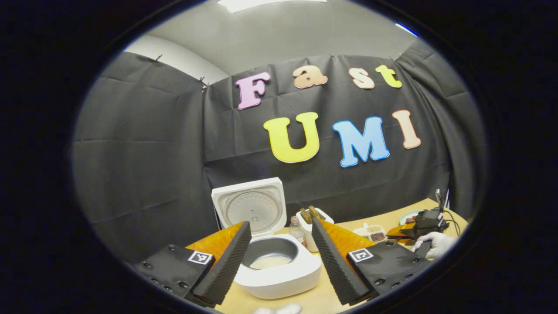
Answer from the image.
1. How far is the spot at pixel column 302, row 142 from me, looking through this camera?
~87.6 centimeters
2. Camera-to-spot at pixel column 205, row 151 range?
~100.2 centimeters
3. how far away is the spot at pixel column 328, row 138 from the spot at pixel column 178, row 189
~103.5 centimeters
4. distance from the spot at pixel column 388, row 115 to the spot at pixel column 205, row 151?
~143.8 centimeters
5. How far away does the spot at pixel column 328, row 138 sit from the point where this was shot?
~84.0 centimeters
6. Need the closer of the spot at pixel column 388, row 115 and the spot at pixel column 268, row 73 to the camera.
the spot at pixel column 388, row 115
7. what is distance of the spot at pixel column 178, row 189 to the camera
~69.2 centimeters
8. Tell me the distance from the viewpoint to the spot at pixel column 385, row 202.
~72.4 centimeters
